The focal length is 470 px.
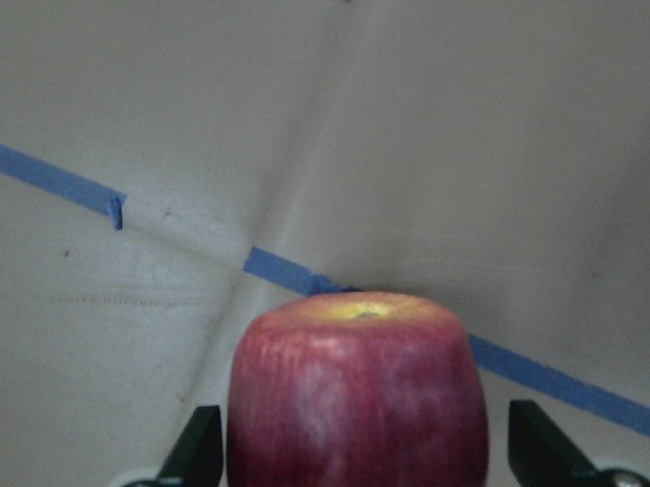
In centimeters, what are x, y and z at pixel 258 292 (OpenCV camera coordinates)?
(-2.6, 1.8, 17.6)

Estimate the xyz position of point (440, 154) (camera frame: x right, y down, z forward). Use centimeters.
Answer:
(4.1, -3.2, 17.0)

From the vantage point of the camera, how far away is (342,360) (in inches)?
4.79

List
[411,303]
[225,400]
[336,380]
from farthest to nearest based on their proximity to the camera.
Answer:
1. [225,400]
2. [411,303]
3. [336,380]

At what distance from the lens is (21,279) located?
0.592ft

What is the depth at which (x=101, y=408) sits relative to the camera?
0.181 m

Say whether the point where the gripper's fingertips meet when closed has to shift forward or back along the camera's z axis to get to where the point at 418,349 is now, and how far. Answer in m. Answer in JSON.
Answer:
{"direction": "back", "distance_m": 0.030}

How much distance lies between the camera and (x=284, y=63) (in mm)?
171

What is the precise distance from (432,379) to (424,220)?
2.52 inches

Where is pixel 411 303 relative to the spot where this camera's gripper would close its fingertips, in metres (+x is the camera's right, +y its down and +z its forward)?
(0.017, -0.037, -0.002)

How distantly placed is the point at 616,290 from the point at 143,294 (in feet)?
0.570

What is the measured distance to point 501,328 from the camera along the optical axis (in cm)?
17.2

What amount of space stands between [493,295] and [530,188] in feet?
0.134

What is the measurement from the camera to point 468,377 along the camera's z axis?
0.142 m

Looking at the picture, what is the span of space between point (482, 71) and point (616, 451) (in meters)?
0.147

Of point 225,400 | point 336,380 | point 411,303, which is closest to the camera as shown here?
point 336,380

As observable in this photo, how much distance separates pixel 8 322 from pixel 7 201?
4.7 centimetres

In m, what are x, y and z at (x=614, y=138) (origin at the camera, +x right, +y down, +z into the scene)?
(0.102, -0.037, 0.167)

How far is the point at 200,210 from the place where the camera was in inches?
6.91

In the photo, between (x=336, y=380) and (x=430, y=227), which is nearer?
(x=336, y=380)

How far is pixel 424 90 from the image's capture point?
0.169 metres

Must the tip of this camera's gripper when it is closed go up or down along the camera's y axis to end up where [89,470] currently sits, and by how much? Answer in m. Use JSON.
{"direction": "down", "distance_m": 0.031}

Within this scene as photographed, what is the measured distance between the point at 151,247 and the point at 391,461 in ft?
0.378

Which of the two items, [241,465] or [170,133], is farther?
[170,133]

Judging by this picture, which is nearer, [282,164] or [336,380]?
[336,380]

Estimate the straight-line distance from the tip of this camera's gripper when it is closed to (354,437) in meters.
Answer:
0.048

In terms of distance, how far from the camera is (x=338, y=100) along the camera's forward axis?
0.171 metres
